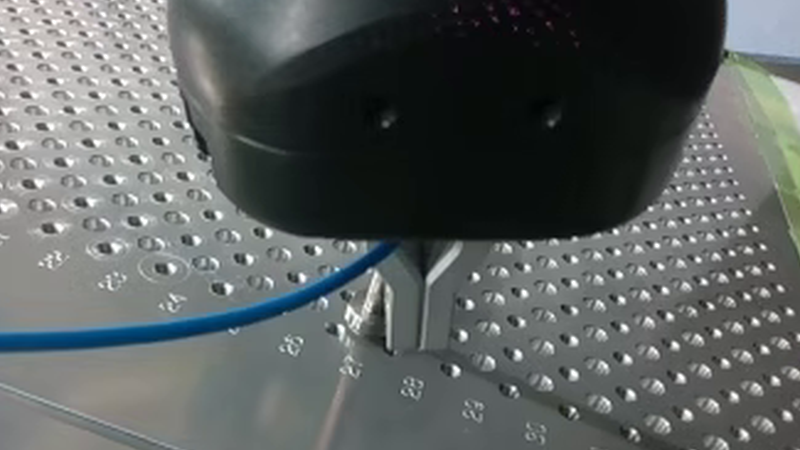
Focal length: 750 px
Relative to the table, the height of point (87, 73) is 0 cm.
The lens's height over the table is 15 cm.
